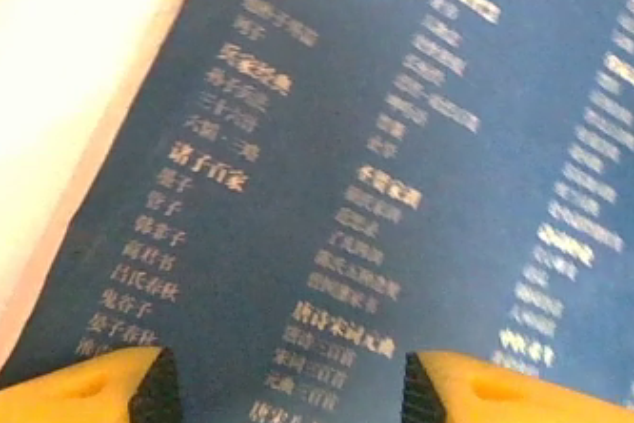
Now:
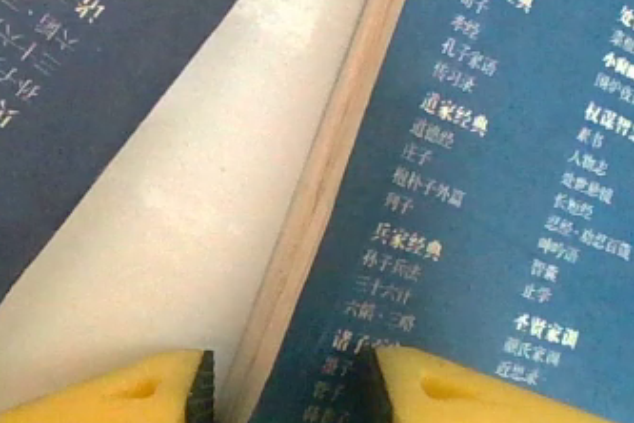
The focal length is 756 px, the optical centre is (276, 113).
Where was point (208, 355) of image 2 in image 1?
on the gripper
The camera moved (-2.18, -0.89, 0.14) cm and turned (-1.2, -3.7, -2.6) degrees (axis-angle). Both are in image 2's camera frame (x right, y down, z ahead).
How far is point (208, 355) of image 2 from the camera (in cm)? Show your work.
In image 1: it moves with the camera, so can't triangulate
Estimated depth ≈ 8.8 cm
